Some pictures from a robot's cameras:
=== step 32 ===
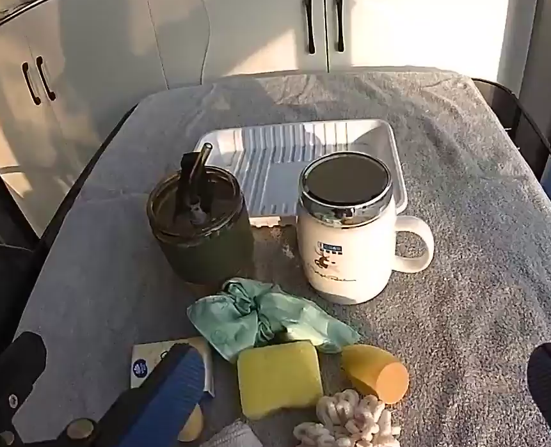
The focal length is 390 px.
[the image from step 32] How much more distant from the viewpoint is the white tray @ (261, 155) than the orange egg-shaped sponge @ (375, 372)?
28.9 cm

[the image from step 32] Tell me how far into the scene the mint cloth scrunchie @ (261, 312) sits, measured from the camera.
32.7 cm

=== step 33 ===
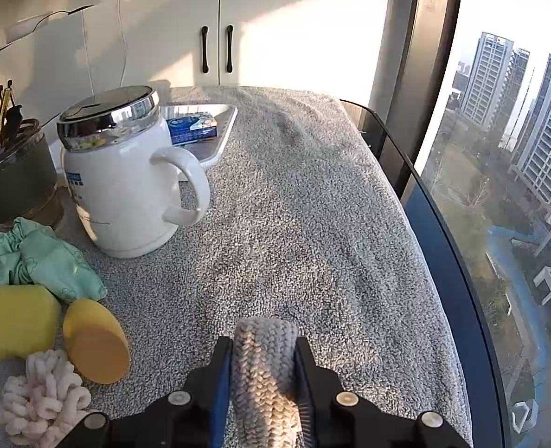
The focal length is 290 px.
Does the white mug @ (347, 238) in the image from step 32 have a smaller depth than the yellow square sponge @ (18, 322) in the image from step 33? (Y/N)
N

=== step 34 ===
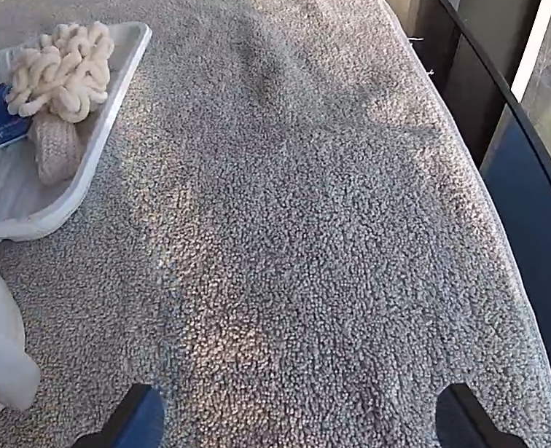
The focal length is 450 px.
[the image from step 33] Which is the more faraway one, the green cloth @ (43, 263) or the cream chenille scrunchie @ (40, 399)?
the green cloth

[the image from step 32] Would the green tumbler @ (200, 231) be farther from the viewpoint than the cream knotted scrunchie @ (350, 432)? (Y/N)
Y

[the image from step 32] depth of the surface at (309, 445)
25.6 cm

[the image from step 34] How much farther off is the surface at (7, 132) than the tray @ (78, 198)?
6.4 cm

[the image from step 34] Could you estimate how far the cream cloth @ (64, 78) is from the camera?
21.4 cm

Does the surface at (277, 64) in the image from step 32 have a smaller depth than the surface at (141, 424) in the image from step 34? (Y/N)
N

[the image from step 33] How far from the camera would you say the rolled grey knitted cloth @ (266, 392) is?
9.2 cm

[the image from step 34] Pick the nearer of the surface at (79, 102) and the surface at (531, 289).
the surface at (531, 289)

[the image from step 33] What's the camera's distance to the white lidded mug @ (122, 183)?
16.8 cm

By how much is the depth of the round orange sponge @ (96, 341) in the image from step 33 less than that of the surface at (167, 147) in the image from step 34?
11.9 cm

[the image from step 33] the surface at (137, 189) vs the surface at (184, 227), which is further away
the surface at (184, 227)

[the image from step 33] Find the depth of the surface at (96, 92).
65.9 cm

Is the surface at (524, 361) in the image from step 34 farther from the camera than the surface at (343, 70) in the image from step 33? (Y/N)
N

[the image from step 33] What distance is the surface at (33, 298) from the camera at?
14.0 cm

